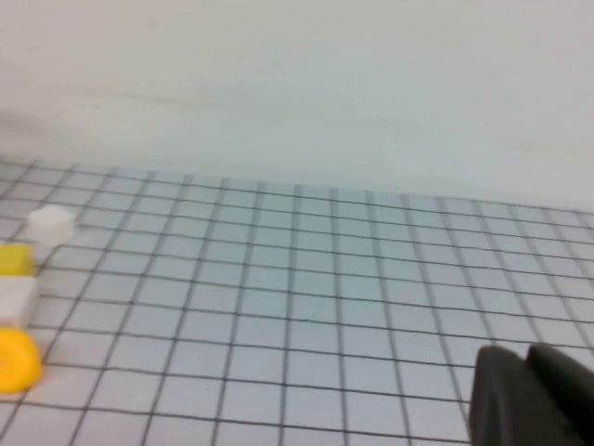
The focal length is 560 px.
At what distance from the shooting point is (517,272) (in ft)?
2.217

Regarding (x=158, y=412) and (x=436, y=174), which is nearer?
(x=158, y=412)

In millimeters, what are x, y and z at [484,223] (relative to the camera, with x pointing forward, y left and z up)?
(766, -255, 16)

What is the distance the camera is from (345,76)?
70.2 cm

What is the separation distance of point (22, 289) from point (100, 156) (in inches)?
12.34

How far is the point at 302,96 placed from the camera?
0.717 meters

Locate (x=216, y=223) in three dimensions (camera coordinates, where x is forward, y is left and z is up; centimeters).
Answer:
(67.1, 9.4, 1.4)

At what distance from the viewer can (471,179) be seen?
790 mm

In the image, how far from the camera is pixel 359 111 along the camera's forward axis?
0.729m

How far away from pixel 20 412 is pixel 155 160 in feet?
1.380

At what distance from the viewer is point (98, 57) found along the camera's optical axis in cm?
69.0

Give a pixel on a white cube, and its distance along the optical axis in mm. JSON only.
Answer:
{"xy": [52, 223], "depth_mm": 589}

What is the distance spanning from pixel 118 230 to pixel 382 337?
0.313 metres

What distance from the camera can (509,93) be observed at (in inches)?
28.15

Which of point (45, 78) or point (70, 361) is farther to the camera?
point (45, 78)

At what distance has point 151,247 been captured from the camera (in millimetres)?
613

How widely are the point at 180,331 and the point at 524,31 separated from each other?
0.521 metres

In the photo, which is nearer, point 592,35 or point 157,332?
point 157,332
